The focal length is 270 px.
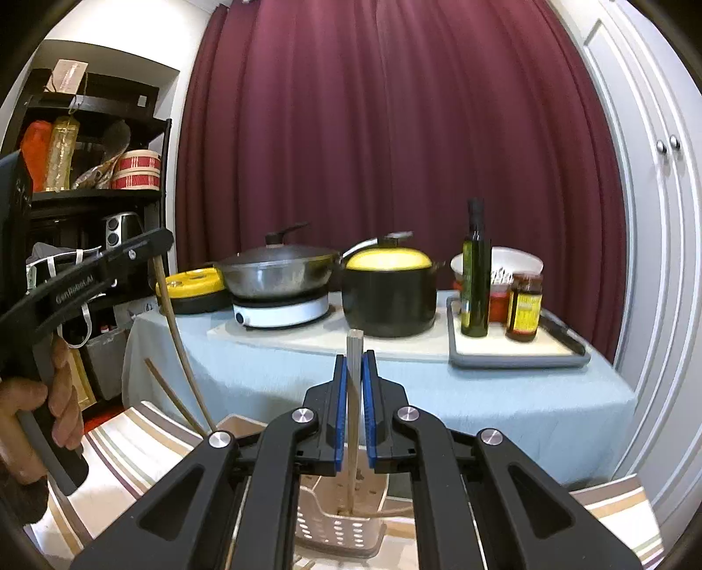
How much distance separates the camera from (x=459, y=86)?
2.167 feet

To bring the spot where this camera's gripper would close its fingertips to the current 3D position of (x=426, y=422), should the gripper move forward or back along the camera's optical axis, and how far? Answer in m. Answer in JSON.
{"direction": "back", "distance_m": 0.056}

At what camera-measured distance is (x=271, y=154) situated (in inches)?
36.19

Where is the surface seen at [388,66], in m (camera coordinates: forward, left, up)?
(0.690, -0.117, 0.811)

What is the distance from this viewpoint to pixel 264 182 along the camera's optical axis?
0.945 m

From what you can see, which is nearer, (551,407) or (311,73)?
(551,407)

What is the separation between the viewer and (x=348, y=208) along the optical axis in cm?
90.9

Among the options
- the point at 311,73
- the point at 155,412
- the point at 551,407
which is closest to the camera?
the point at 551,407

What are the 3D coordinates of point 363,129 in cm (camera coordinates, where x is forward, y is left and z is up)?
(83.0, -3.2, 59.4)

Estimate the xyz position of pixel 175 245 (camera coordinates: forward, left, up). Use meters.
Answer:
(1.011, 0.815, 0.227)

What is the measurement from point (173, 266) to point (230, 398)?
0.817 metres

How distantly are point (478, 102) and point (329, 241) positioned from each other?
0.742 meters

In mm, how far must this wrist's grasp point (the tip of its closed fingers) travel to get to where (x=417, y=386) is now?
327

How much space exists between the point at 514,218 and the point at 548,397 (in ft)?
1.987

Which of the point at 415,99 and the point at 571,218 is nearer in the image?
the point at 571,218

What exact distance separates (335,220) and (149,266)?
78.8 centimetres

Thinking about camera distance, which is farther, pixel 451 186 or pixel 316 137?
pixel 316 137

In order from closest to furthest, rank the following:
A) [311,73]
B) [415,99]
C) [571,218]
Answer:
[571,218], [415,99], [311,73]

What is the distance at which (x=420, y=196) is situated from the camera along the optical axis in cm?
80.0

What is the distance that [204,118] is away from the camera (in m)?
0.914

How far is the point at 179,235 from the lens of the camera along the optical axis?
1.007 metres

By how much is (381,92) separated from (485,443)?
1.017m

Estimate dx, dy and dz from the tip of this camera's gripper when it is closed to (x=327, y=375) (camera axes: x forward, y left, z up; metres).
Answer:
(0.346, 0.052, -0.110)

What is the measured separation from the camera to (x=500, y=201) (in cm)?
73.0

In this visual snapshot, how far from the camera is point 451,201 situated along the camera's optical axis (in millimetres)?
780

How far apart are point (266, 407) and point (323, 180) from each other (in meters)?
0.769

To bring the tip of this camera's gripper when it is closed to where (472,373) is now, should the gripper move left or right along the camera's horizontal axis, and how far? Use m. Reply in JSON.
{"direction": "right", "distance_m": 0.199}
